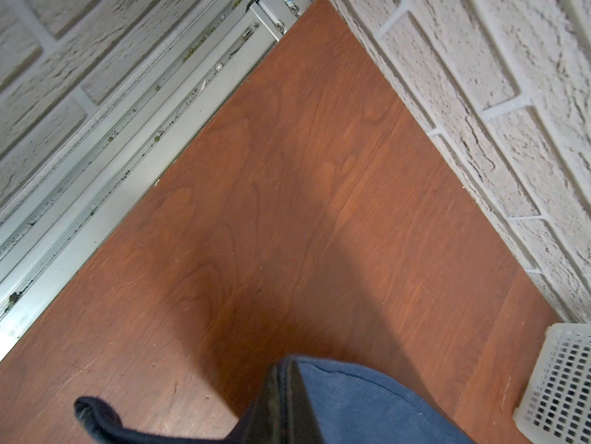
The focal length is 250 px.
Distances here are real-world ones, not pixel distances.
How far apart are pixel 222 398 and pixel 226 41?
369mm

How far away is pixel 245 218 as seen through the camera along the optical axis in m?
0.27

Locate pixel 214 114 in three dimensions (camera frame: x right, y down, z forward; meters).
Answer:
(-0.090, -0.109, 0.272)

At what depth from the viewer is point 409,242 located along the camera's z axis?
359mm

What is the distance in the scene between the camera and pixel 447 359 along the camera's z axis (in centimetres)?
38.8

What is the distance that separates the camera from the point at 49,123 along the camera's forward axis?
0.20 metres

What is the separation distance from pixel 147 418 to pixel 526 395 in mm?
604

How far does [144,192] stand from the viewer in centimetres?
24.6

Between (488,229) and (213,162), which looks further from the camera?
(488,229)

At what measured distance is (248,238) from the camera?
268 millimetres

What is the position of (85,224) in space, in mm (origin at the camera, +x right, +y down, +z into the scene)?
(-202, 2, 228)

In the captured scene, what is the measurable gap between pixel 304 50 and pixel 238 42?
77mm

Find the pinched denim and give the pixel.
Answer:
(357, 403)

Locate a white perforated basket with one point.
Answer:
(580, 376)

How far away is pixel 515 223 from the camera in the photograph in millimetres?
407

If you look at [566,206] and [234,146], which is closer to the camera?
[234,146]

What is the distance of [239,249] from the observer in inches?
10.40

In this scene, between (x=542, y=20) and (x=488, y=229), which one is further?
(x=488, y=229)

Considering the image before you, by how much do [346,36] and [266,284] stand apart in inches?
11.81
